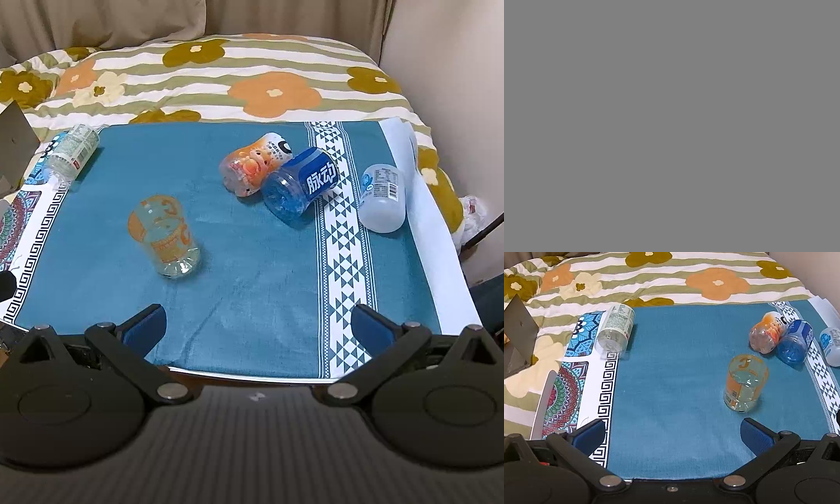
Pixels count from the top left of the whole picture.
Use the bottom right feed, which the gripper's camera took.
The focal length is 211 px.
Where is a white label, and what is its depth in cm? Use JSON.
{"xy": [616, 329], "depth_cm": 37.4}
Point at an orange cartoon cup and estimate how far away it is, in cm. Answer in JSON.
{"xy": [768, 334], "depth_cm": 35.6}
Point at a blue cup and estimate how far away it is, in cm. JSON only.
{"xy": [796, 342], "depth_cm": 34.0}
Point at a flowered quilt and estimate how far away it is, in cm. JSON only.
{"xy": [648, 270], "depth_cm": 95.4}
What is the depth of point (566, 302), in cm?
84.9
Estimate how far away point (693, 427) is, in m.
0.318
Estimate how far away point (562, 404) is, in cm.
34.3
